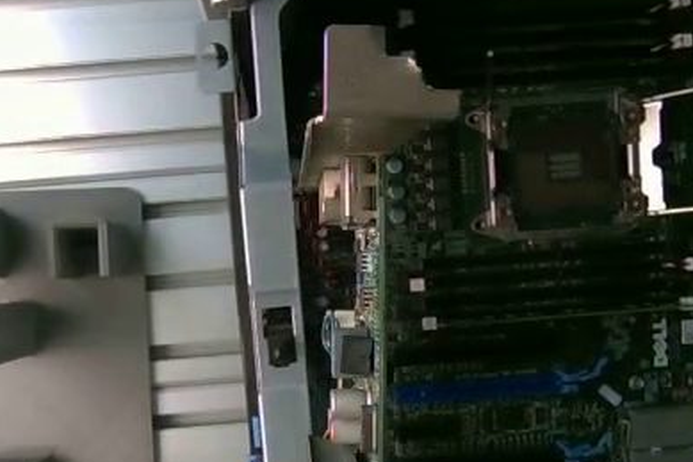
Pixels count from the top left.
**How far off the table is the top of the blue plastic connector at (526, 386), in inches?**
1.1 in.

